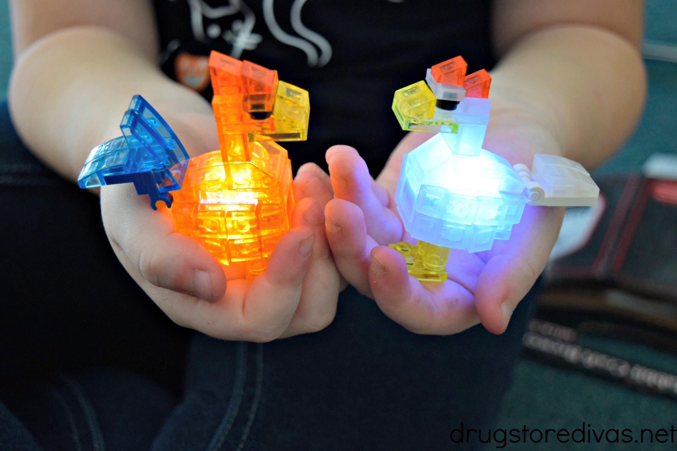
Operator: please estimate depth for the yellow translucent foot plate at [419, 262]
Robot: The depth is 18.4 centimeters.
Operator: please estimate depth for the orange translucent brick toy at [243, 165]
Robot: The depth is 17.0 centimeters.
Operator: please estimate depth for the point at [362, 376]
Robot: The depth is 20.3 centimeters.
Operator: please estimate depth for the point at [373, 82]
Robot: The depth is 24.2 centimeters.
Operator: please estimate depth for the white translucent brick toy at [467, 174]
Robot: The depth is 17.3 centimeters.
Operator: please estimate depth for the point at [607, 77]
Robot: The depth is 23.7 centimeters.
